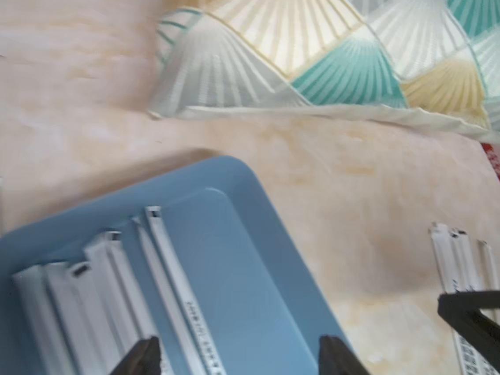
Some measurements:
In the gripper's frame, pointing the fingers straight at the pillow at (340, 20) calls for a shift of 0.07 m to the right and 0.09 m up.
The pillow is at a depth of 0.21 m.
